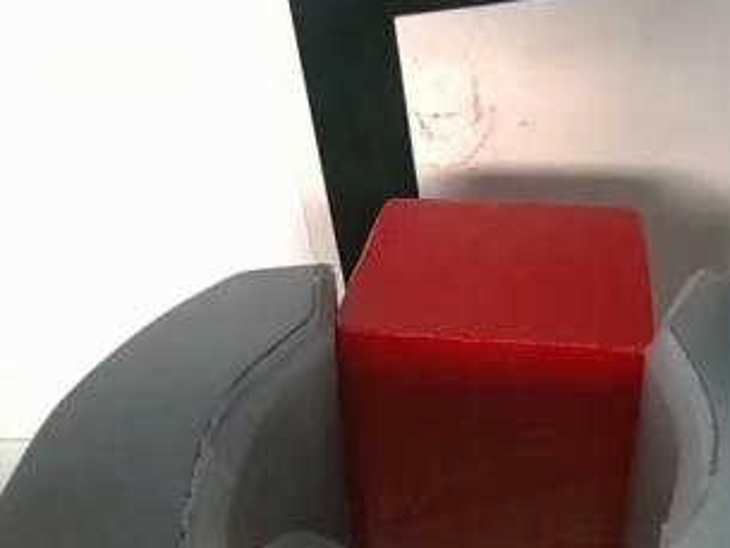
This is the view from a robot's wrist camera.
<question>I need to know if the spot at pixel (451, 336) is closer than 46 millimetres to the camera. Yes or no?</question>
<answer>no</answer>
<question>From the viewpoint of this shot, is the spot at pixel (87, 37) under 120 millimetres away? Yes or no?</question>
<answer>no</answer>
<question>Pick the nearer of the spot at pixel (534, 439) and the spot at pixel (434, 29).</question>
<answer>The spot at pixel (534, 439), I think.</answer>
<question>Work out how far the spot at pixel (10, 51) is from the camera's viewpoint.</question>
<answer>It's 183 millimetres away.</answer>
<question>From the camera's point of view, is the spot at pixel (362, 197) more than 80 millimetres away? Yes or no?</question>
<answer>yes</answer>
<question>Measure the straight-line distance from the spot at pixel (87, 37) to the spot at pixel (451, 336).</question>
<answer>Roughly 106 millimetres.</answer>
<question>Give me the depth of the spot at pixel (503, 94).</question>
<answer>It's about 171 millimetres away.</answer>
